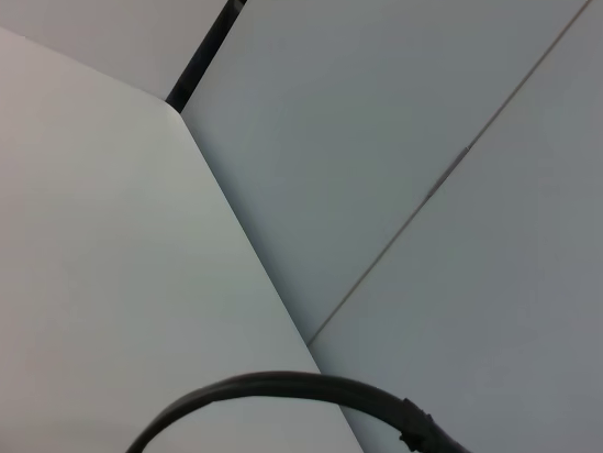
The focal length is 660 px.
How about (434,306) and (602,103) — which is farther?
(434,306)

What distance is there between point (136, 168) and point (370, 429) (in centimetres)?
30.8

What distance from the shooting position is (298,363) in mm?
512

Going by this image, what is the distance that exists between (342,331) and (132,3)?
41.8cm

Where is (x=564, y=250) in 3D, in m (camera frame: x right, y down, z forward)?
(0.163, 0.015, 0.412)

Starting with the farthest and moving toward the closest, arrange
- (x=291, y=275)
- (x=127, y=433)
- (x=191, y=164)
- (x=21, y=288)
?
(x=191, y=164) > (x=291, y=275) > (x=21, y=288) > (x=127, y=433)

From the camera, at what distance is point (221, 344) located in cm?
47.0

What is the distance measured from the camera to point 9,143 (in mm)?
510

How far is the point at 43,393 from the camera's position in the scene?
1.118ft

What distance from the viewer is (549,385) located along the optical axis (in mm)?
399

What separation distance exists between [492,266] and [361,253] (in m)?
0.120

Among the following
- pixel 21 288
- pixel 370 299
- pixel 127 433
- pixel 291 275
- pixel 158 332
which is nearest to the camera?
pixel 127 433

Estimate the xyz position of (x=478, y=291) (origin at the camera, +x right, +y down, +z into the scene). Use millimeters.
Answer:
(120, 44, 450)

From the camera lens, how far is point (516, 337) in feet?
1.384

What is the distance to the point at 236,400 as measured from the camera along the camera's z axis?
0.430m

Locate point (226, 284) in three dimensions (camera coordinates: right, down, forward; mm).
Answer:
(-61, 47, 542)

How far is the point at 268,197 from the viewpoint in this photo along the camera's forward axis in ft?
2.111

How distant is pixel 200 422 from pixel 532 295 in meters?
0.219

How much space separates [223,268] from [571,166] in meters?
0.283

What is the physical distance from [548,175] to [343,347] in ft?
0.674

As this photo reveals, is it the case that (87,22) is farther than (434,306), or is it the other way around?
(87,22)

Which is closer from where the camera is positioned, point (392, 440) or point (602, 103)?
point (602, 103)

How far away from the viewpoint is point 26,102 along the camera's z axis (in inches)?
22.81
